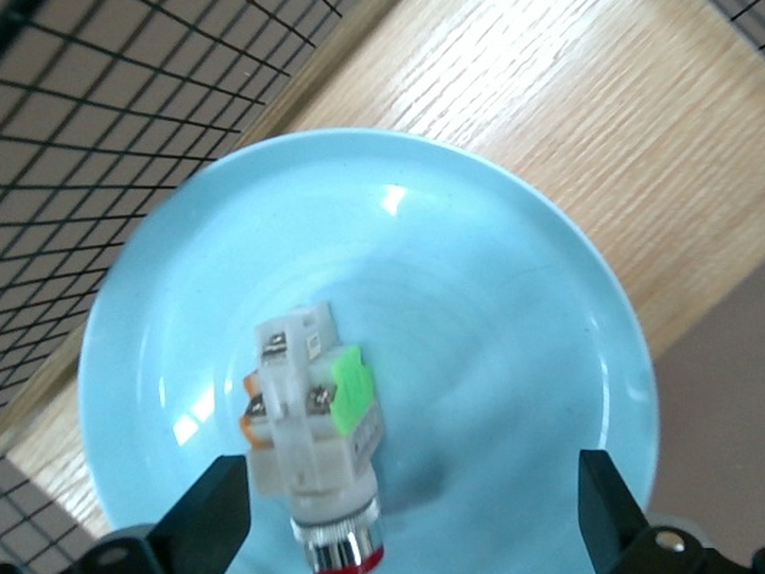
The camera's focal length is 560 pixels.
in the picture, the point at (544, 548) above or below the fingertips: below
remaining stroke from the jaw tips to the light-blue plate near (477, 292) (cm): 1.9
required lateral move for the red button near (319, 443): left
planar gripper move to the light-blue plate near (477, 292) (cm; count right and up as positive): [+1.8, +4.9]
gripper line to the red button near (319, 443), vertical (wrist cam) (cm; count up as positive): +0.6
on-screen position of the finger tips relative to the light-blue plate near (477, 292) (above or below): below
